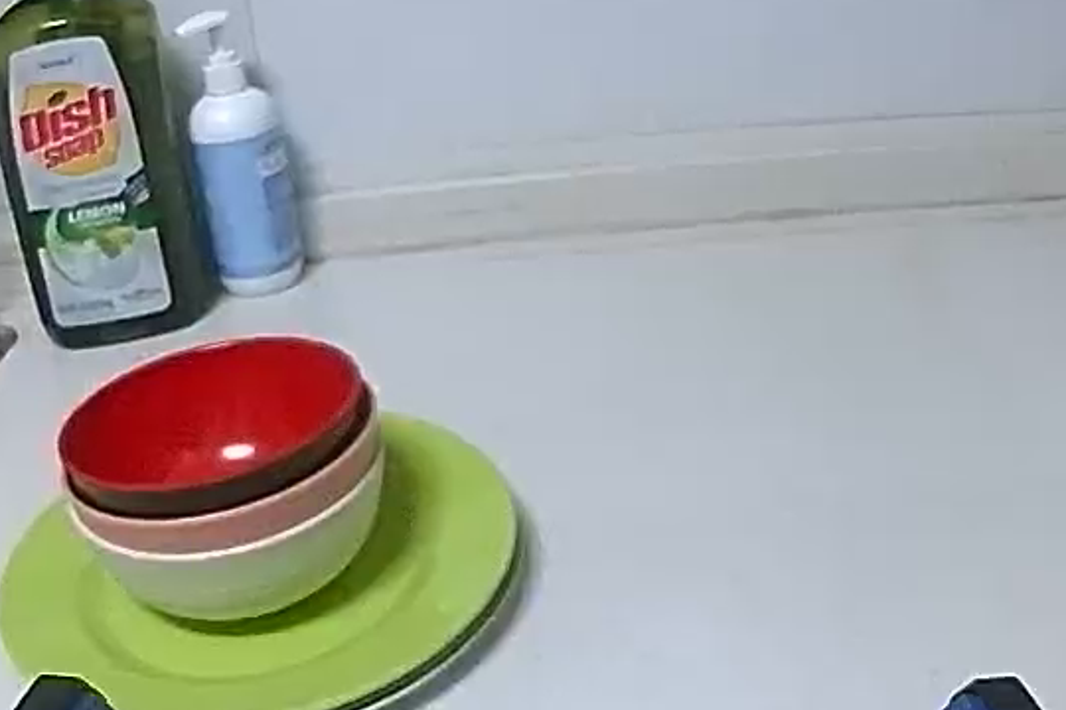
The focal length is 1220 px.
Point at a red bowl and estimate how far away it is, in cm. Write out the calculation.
Pixel: (206, 428)
Edges: (63, 474), (362, 378)
Apparent size = √((362 − 63)² + (474 − 378)²) = 314 px
Real size ≈ 12.3 cm
Distance = focal length × real size / apparent size = 1220 × 12.3 / 314 = 47.8 cm
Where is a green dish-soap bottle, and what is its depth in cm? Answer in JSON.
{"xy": [74, 64], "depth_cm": 65.5}
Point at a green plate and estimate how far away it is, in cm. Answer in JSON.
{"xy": [435, 563], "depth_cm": 47.7}
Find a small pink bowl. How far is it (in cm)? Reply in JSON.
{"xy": [162, 537], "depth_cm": 41.4}
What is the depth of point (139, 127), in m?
0.683
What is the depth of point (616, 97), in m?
0.795
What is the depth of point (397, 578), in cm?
47.4
